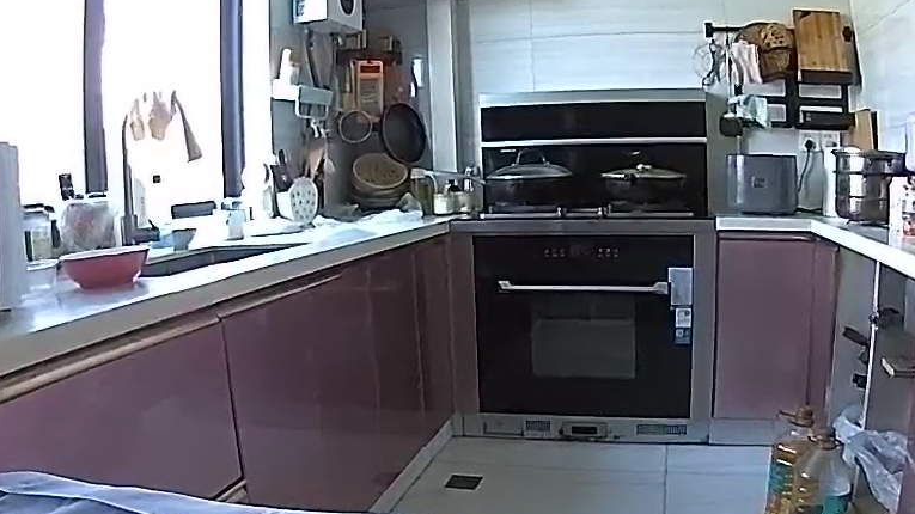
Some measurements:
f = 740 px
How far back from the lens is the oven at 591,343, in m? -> 2.46m
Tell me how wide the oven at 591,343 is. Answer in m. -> 0.75m
